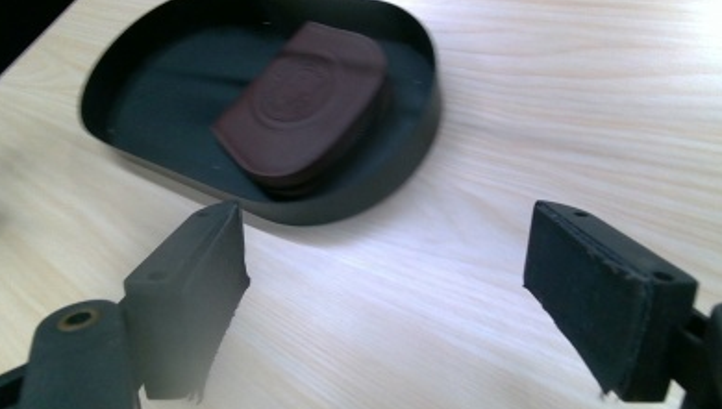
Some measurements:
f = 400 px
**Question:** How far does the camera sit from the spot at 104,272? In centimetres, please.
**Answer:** 25.7cm

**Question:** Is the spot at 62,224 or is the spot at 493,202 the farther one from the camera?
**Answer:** the spot at 62,224

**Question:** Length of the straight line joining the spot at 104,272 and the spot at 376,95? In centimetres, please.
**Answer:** 20.9cm

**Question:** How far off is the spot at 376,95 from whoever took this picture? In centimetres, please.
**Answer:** 22.4cm

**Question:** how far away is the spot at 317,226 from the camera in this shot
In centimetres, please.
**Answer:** 22.5cm

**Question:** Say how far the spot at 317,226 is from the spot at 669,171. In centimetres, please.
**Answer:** 17.1cm

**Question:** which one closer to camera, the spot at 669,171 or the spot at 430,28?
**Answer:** the spot at 669,171

